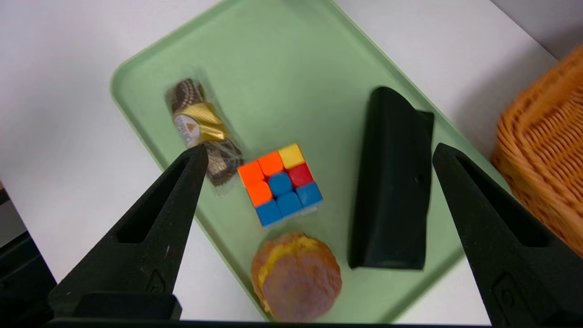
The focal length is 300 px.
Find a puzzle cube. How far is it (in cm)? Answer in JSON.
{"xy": [280, 185], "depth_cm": 24.9}
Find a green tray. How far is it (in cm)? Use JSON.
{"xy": [290, 62], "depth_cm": 34.0}
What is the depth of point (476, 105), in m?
0.33
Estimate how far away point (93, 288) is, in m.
0.06
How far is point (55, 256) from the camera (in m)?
0.29
